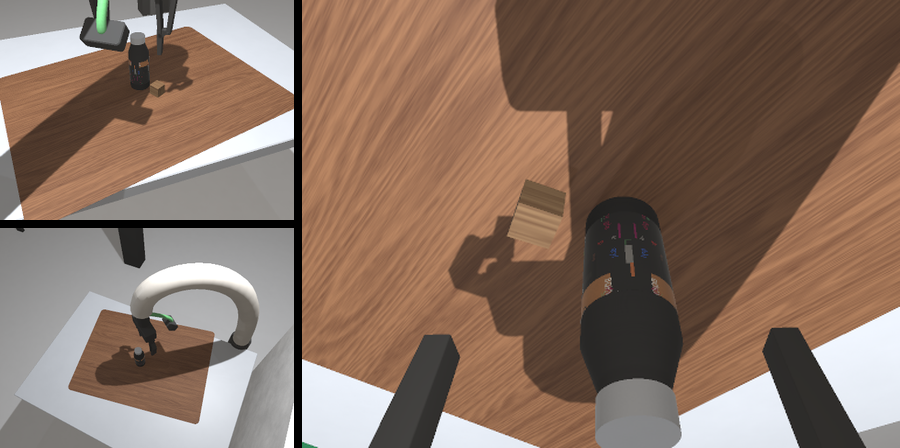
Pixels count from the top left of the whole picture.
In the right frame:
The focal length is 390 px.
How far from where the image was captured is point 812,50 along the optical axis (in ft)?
0.564

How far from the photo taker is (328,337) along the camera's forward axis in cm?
29.4

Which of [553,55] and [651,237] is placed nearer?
[553,55]

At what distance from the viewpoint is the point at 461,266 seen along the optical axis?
0.820 feet

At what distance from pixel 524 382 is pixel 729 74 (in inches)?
11.22

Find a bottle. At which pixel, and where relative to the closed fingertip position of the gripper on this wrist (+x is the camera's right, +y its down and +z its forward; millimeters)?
[630, 327], offset (9, 4, 33)

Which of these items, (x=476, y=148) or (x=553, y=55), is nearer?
(x=553, y=55)

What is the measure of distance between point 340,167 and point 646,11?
17.4 centimetres

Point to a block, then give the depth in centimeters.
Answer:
[537, 214], 19.7 centimeters

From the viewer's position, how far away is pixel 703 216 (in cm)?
22.6

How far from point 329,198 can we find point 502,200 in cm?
9.7

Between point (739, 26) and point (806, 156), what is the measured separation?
79 mm

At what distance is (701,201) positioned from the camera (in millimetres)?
220

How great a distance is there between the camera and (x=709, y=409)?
35.9cm

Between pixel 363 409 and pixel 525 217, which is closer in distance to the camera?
pixel 525 217

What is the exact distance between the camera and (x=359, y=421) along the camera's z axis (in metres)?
0.372

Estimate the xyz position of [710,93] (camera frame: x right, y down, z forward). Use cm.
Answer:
(5.2, -6.2, 18.3)

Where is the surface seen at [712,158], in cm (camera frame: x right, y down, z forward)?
(5.9, -3.5, 20.4)

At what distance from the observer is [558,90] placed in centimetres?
18.2
